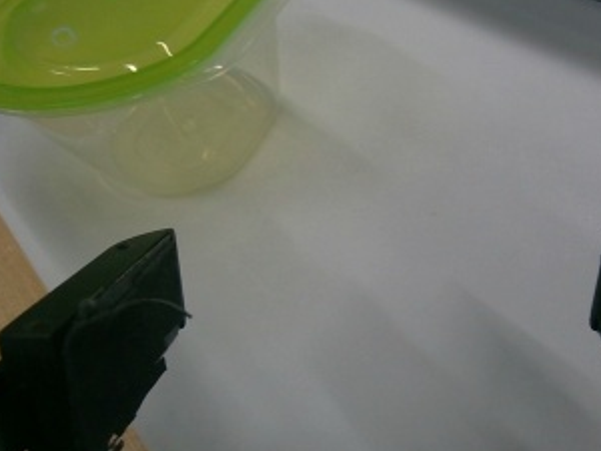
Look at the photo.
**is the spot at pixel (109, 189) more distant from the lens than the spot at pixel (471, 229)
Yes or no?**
Yes

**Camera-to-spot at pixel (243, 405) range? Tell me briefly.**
Depth: 12.9 centimeters.

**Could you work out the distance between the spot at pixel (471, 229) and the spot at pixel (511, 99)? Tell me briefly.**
Best guess: 6.3 centimeters.

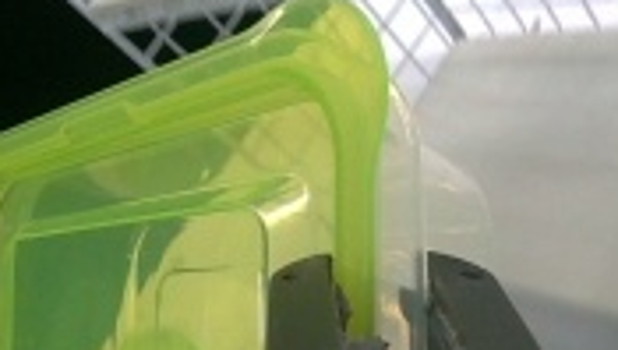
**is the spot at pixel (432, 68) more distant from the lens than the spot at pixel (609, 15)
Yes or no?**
Yes

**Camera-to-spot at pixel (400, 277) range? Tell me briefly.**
Depth: 10.5 centimeters.

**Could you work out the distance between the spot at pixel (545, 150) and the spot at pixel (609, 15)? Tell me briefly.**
Best guess: 8.3 centimeters.

